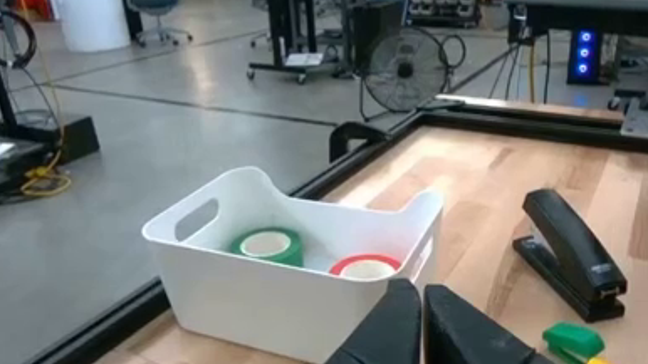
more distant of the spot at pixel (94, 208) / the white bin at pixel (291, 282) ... spot at pixel (94, 208)
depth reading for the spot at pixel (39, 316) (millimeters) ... 1856
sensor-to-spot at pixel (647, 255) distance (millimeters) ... 456
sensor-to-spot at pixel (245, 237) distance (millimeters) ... 475
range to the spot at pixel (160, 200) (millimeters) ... 2629
